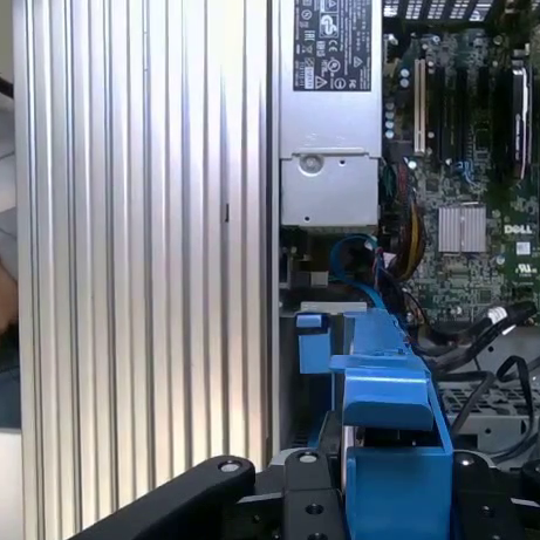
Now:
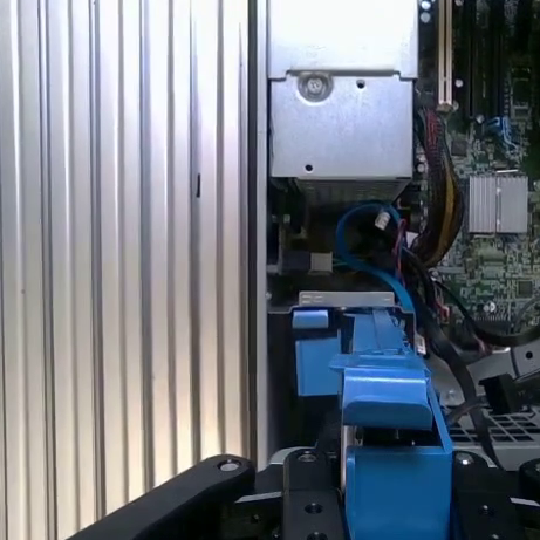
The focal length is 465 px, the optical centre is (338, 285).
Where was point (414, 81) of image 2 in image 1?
[379, 158]
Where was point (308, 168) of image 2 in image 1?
[307, 218]
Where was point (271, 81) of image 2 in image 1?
[281, 159]
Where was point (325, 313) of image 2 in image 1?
[319, 317]
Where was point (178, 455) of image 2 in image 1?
[211, 427]
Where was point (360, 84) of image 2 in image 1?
[341, 162]
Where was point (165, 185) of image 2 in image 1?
[201, 215]
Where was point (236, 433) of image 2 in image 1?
[256, 410]
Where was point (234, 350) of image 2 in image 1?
[256, 345]
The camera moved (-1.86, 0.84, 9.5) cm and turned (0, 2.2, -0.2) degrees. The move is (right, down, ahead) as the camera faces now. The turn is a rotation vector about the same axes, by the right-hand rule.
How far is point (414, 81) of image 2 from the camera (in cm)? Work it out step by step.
Same point in image 1: (379, 158)
Lens distortion: small
Corrected for the turn = (379, 158) rotated by (0, -2.2, 0.2) degrees = (361, 158)
Parallax in y = 158 - 81 = 77 px
Pixels from centre = 158 - 285 = -127 px
Depth = (focal length * move down - pixels from centre * move ahead) / parallax = (465 * 0.84 - (-127) * 9.5) / 77 = (390.6 - (-1206.5)) / 77 = 1597.1 / 77 = 20.7 cm
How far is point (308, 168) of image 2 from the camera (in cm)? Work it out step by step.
Same point in image 1: (307, 218)
Lens distortion: small
Corrected for the turn = (307, 218) rotated by (0, -2.2, 0.2) degrees = (289, 218)
Parallax in y = 218 - 168 = 50 px
Pixels from centre = 218 - 285 = -67 px
Depth = (focal length * move down - pixels from centre * move ahead) / parallax = (465 * 0.84 - (-67) * 9.5) / 50 = (390.6 - (-636.5)) / 50 = 1027.1 / 50 = 20.5 cm
